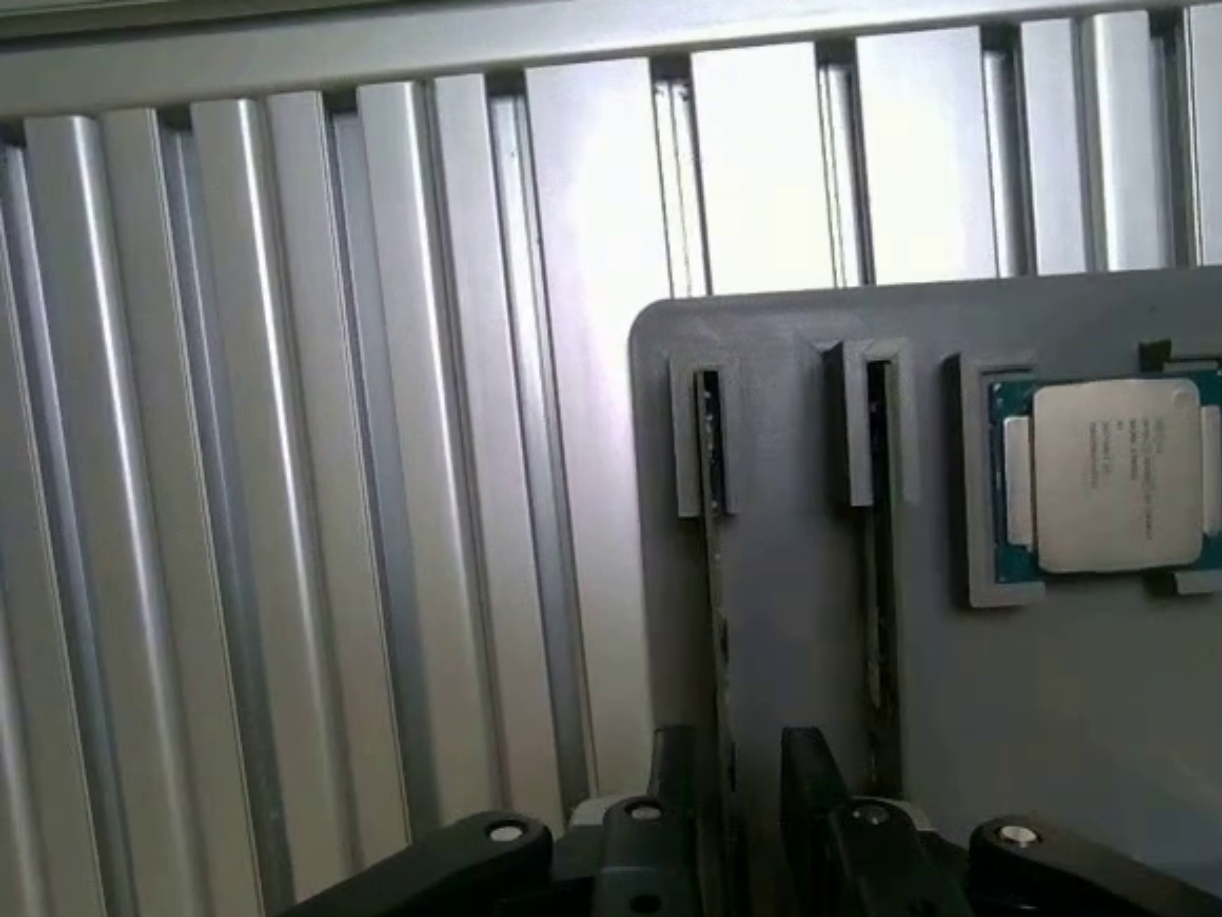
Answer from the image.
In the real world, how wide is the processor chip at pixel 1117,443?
about 1.5 in
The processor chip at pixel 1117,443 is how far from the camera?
about 7.1 in
